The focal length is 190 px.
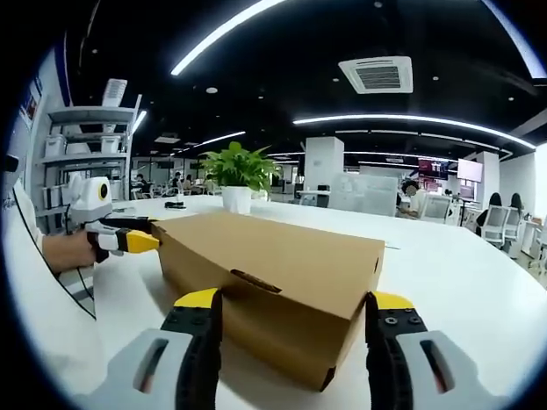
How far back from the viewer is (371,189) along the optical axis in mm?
1057

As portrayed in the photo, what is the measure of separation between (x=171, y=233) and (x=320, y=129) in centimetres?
534.8

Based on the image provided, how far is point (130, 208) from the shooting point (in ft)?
2.72

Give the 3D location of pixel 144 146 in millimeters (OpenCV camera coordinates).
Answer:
(-4509, -2044, 5027)

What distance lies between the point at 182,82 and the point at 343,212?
3.42 metres

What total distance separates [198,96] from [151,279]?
3.93 metres

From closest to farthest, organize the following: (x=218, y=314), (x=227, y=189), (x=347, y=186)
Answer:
(x=218, y=314) → (x=227, y=189) → (x=347, y=186)

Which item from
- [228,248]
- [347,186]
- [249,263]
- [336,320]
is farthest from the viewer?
[347,186]

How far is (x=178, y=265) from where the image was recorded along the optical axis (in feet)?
0.58

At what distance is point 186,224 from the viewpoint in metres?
0.23

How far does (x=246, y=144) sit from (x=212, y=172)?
5091 mm

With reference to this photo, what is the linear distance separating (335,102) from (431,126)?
8.882ft

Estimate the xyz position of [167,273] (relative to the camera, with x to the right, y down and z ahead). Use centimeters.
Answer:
(-16.0, 10.0, 22.9)

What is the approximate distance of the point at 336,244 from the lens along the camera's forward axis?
0.16 metres

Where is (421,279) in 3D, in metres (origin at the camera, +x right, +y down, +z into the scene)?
(0.271, 0.139, 0.241)

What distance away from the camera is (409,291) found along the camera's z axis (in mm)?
215

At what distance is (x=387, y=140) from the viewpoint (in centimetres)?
465.8

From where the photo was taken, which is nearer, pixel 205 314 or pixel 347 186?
pixel 205 314

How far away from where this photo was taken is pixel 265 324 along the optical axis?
9.7cm

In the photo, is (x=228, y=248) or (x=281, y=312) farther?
(x=228, y=248)

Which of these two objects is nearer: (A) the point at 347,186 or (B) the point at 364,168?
(A) the point at 347,186

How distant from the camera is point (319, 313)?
0.07 m

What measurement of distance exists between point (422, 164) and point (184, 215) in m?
3.61
